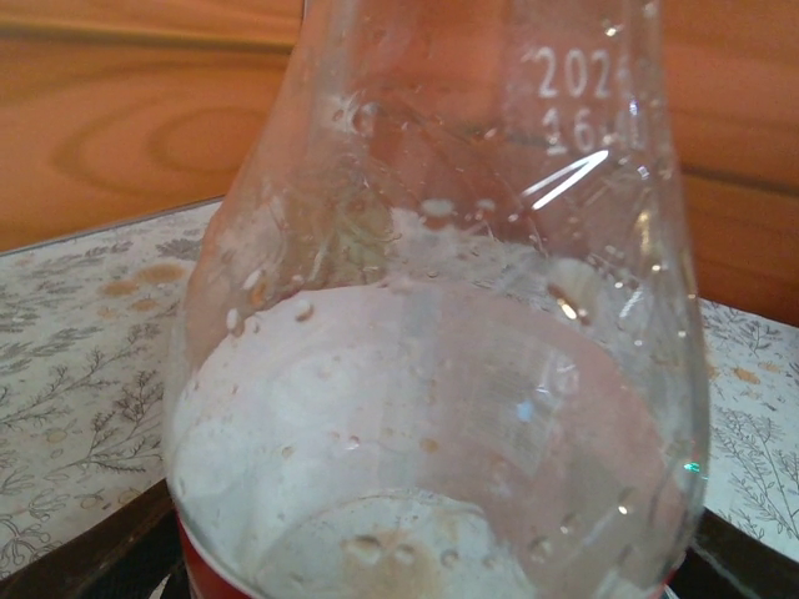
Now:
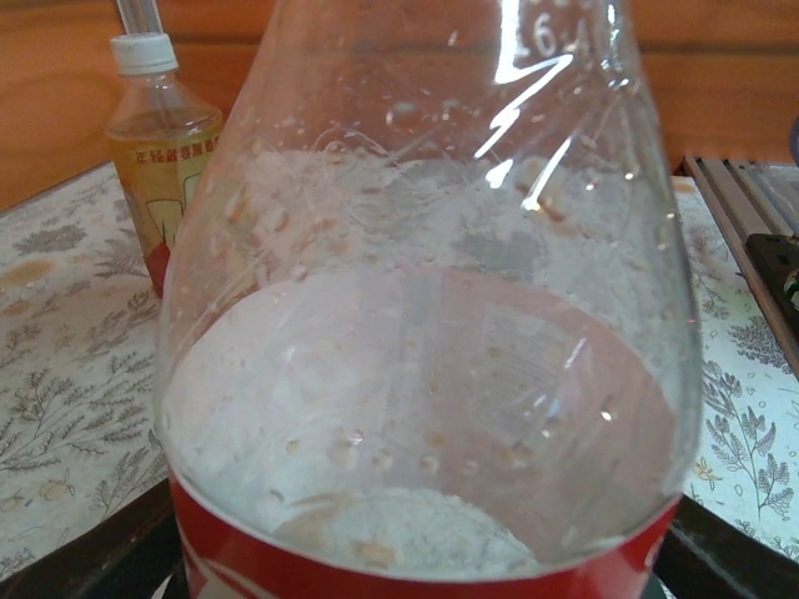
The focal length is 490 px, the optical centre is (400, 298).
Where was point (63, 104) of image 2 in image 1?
[231, 133]
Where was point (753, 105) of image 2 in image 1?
out of view
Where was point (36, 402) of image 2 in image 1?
[139, 402]
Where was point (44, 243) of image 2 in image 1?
[182, 251]
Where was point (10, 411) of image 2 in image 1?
[114, 404]
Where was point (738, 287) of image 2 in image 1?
out of view
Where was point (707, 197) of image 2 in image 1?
out of view
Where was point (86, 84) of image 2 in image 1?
[256, 121]
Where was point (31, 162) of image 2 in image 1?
[190, 177]
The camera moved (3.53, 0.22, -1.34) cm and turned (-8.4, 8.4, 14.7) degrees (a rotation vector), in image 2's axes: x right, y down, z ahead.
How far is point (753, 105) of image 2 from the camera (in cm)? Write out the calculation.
In image 1: out of view, so can't triangulate
Depth by eye ≈ 54.8 cm
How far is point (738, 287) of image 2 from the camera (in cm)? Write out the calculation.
In image 1: out of view, so can't triangulate
Depth by eye ≈ 37.5 cm
